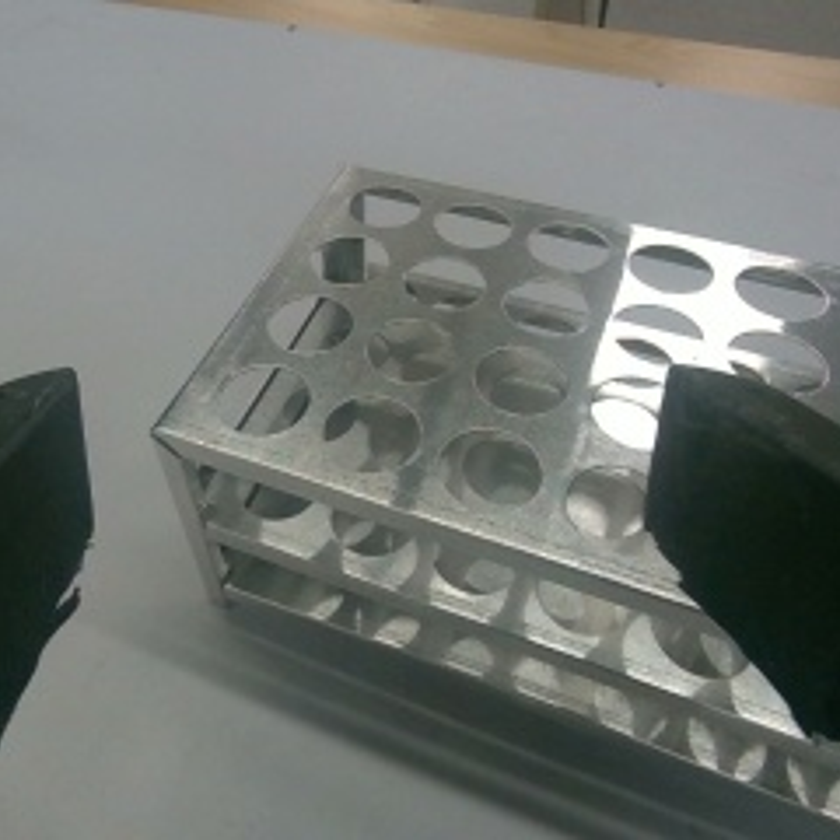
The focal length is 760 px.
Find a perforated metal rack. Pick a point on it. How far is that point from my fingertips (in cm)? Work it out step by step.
Where the fingertips would meet: pixel (374, 464), depth ≈ 11.2 cm
Perforated metal rack: pixel (404, 428), depth ≈ 14.6 cm
Ahead = object depth - fingertip depth = 14.6 - 11.2 = 3.4 cm
Right of the fingertips ≈ 0.8 cm
Down from the fingertips ≈ -0.5 cm
Total distance = √(ahead² + right² + down²) = √(3.4² + 0.8² + (-0.5)²) = 3.5 cm
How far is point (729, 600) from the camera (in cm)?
8.2
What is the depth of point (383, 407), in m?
0.15
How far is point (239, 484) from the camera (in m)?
0.17
